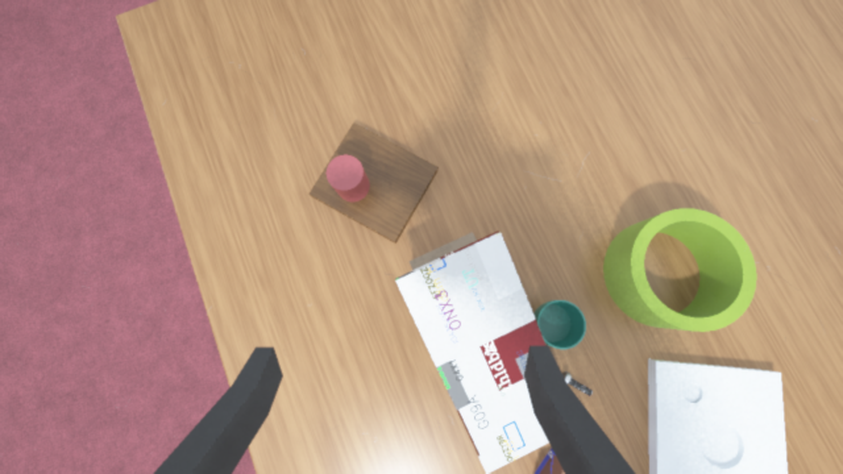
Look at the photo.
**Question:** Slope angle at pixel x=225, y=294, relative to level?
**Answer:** 0°

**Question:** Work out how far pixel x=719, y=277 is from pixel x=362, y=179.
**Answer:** 31.0 cm

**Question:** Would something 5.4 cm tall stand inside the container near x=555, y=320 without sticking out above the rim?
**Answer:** no

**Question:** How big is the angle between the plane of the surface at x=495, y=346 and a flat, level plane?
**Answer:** 20°

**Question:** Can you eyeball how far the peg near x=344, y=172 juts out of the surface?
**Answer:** 3.6 cm

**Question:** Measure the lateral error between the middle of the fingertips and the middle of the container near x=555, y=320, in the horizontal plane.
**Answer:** 12.0 cm

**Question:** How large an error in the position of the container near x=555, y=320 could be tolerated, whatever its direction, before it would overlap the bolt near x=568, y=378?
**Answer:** 2.3 cm

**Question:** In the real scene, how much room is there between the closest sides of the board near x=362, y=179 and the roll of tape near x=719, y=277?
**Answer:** 17.2 cm

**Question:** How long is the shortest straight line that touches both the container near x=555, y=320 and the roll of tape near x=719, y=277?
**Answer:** 4.0 cm

